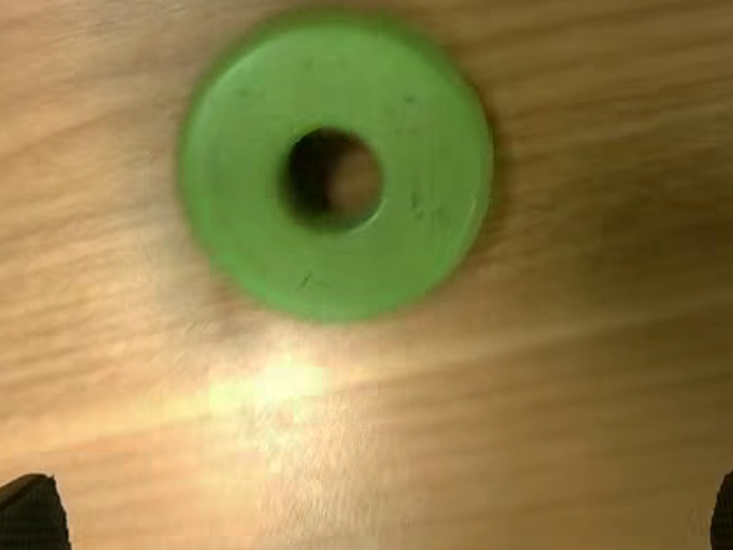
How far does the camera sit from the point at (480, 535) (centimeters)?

The depth is 15.1 cm.

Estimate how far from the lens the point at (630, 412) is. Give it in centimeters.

14.0 cm or so.

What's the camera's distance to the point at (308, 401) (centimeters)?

That's 14.2 cm.

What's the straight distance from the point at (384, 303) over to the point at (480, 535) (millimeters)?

Roughly 68 mm in a straight line.

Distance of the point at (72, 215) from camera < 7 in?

Yes

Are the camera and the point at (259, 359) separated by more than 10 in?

No

